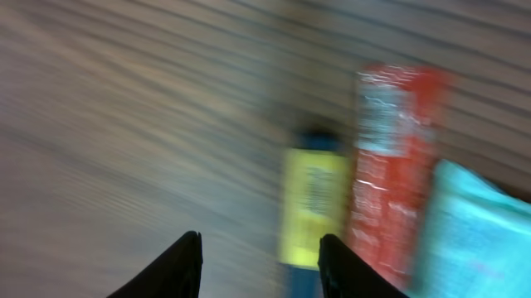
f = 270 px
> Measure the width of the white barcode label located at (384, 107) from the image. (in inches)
0.9 inches.
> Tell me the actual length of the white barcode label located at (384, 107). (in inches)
1.4 inches.
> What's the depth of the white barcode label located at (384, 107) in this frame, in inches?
5.3 inches.
